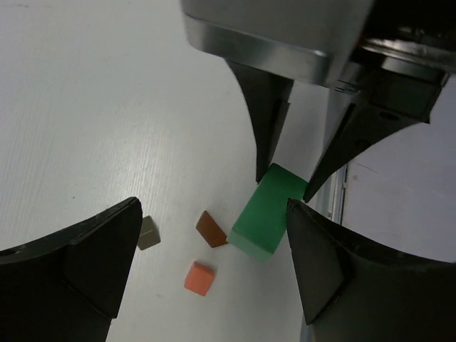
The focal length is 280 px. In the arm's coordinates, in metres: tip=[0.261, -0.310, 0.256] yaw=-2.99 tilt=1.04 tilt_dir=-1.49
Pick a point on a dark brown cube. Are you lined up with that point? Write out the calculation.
Dark brown cube: at (208, 227)
Spot straight below the gripper: (198, 211)
Gap right in the picture ≈ 0.012 m
Gap up in the picture ≈ -0.021 m
Picture right, in the arm's axes = (cos(yaw), sin(yaw)) = (cos(-2.99), sin(-2.99)) = (-0.989, -0.151)
Picture up, in the arm's axes = (-sin(yaw), cos(yaw)) = (0.151, -0.989)
Move = gap right * picture right + gap up * picture up = 0.012 * (-0.989, -0.151) + (-0.021) * (0.151, -0.989) = (-0.015, 0.019) m
New position = tip + move = (0.261, -0.310) + (-0.015, 0.019) = (0.246, -0.291) m
Length of the move = sqrt((-0.015)^2 + 0.019^2) = 0.024 m
Lined up (within 0.02 m)? 0.024 >= 0.02, so no
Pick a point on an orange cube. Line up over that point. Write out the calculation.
Orange cube: at (200, 277)
Spot straight below the gripper: (198, 211)
Gap right in the picture ≈ 0.002 m
Gap up in the picture ≈ -0.083 m
Picture right, in the arm's axes = (cos(yaw), sin(yaw)) = (cos(-2.99), sin(-2.99)) = (-0.989, -0.151)
Picture up, in the arm's axes = (-sin(yaw), cos(yaw)) = (0.151, -0.989)
Move = gap right * picture right + gap up * picture up = 0.002 * (-0.989, -0.151) + (-0.083) * (0.151, -0.989) = (-0.015, 0.082) m
New position = tip + move = (0.261, -0.310) + (-0.015, 0.082) = (0.246, -0.228) m
Length of the move = sqrt((-0.015)^2 + 0.082^2) = 0.083 m
Already lined up (within 0.02 m)? 0.083 >= 0.02, so no
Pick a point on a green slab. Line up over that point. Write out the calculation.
Green slab: at (257, 233)
Spot straight below the gripper: (198, 211)
Gap right in the picture ≈ 0.031 m
Gap up in the picture ≈ -0.017 m
Picture right, in the arm's axes = (cos(yaw), sin(yaw)) = (cos(-2.99), sin(-2.99)) = (-0.989, -0.151)
Picture up, in the arm's axes = (-sin(yaw), cos(yaw)) = (0.151, -0.989)
Move = gap right * picture right + gap up * picture up = 0.031 * (-0.989, -0.151) + (-0.017) * (0.151, -0.989) = (-0.033, 0.012) m
New position = tip + move = (0.261, -0.310) + (-0.033, 0.012) = (0.228, -0.298) m
Length of the move = sqrt((-0.033)^2 + 0.012^2) = 0.035 m
Already lined up (within 0.02 m)? 0.035 >= 0.02, so no
